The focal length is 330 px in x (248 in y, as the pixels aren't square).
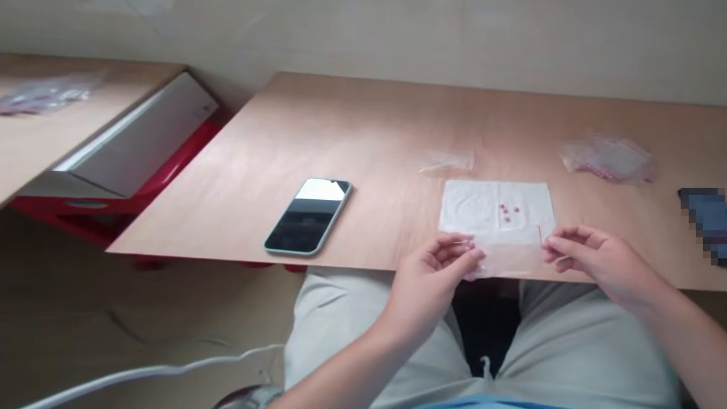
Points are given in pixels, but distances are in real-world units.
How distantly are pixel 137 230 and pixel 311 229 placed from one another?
0.232m

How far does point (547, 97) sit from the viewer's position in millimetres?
589

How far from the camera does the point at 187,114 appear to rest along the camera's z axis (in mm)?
858

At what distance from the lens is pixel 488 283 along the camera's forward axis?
102.3 centimetres

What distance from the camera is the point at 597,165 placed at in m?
0.477

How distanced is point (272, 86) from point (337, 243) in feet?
1.617

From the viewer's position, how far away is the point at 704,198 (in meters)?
0.395

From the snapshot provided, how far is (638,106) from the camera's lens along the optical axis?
532mm

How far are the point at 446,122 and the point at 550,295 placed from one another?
1.415ft

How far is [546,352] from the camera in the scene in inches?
16.06

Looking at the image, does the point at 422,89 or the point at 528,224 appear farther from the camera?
the point at 422,89

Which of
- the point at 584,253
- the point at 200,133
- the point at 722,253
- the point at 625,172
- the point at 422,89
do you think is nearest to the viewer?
the point at 584,253

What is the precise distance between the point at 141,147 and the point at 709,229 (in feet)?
3.286

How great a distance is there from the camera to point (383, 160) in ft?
1.930

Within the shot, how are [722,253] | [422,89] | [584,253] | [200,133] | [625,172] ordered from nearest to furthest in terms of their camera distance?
[584,253] < [722,253] < [625,172] < [422,89] < [200,133]

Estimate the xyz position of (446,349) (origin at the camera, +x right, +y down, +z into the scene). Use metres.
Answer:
(0.109, 0.246, 0.468)

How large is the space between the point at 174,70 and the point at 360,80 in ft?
1.240

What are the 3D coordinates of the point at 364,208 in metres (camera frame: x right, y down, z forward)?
(0.003, 0.008, 0.544)

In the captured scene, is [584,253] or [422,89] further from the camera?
[422,89]

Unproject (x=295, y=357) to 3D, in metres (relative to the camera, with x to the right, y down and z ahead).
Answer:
(-0.063, 0.223, 0.475)

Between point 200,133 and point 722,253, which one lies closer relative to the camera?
point 722,253

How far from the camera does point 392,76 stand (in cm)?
69.2

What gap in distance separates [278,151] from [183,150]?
1.074 feet
